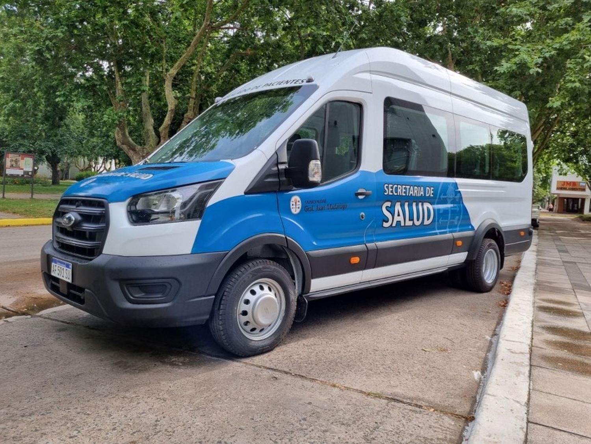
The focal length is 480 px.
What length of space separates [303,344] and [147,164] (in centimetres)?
208

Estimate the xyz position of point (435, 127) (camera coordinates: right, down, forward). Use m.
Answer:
(1.62, -1.10, 5.60)

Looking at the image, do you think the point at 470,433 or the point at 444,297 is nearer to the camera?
the point at 470,433

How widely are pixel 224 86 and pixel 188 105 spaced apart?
1.58 m

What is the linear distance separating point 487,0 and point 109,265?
16.3m

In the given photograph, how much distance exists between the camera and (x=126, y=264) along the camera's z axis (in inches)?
128

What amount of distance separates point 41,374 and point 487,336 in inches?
152

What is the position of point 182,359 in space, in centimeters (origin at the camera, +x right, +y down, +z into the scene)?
(-87, 106, 370)

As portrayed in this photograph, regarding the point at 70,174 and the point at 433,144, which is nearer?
the point at 433,144

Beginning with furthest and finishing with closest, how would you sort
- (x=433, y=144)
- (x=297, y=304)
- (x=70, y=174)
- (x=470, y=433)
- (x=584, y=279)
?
(x=70, y=174) > (x=584, y=279) > (x=433, y=144) > (x=297, y=304) > (x=470, y=433)

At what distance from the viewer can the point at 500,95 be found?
7293mm

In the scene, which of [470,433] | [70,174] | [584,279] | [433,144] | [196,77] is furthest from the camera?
[70,174]

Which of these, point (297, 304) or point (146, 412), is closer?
point (146, 412)

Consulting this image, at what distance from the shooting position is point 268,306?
381 centimetres

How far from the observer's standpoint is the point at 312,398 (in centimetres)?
310

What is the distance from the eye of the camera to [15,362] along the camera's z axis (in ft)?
11.6

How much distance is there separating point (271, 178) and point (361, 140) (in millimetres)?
1231

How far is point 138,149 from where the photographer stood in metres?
17.7

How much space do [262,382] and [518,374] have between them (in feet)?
6.17

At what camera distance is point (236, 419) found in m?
2.80

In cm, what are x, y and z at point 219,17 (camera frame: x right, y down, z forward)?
(-255, -683, 1616)

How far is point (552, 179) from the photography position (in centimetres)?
7419

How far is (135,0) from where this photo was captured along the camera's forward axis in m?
13.8
